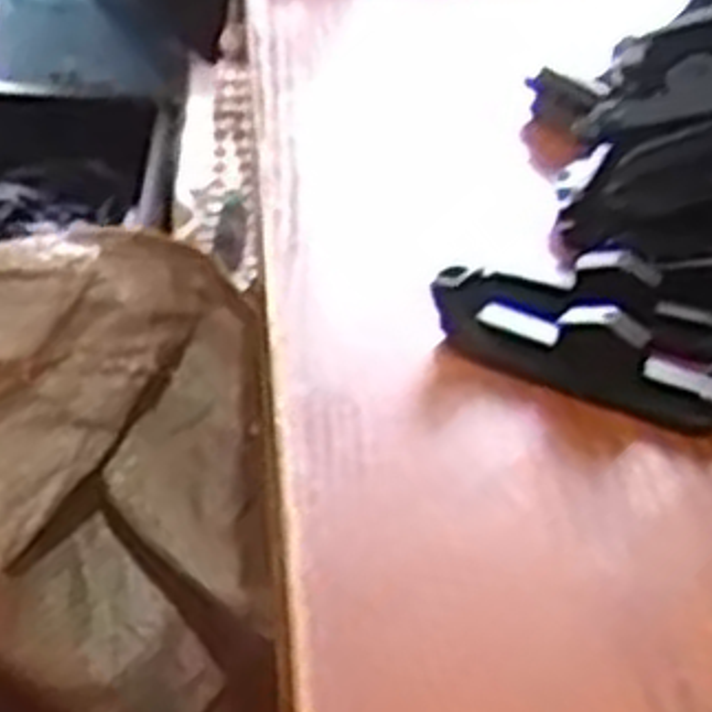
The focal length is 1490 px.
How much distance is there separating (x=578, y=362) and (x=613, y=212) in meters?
0.061

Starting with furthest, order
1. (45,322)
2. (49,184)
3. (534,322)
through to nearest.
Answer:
(49,184) → (45,322) → (534,322)

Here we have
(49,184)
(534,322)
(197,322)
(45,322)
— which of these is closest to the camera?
(534,322)

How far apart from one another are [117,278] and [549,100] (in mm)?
144

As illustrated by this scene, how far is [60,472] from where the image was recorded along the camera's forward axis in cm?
45.1

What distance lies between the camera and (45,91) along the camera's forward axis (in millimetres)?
1353

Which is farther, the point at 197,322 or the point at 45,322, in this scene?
the point at 197,322

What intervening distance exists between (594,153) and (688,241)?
5.5cm

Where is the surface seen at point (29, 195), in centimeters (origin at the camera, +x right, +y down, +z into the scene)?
(-26.0, -12.7, 122.3)

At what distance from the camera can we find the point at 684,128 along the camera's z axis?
0.377 meters

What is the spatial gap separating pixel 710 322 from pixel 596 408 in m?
0.044

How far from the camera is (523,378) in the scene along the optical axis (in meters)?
0.331

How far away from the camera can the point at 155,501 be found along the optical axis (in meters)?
0.458

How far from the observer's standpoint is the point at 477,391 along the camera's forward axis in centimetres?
33.1

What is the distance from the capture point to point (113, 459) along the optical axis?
0.463m

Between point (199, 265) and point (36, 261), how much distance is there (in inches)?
2.69

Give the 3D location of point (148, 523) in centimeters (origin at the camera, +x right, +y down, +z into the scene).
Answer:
(-6.3, 5.1, 45.4)

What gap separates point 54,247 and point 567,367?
0.170 m

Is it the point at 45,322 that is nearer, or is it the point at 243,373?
the point at 45,322

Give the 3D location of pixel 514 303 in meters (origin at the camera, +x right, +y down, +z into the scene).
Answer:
(0.037, -0.012, 0.344)

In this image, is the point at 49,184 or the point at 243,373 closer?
the point at 243,373

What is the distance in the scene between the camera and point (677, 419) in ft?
1.044

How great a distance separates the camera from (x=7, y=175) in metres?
1.256
